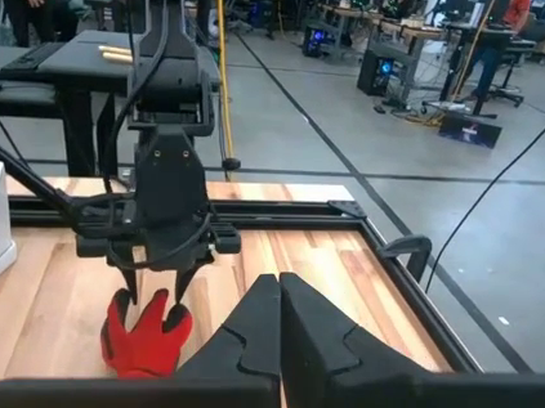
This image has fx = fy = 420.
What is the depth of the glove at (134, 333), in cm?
46.3
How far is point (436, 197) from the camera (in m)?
2.948
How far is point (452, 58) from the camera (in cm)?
442.0
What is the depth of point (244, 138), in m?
3.605
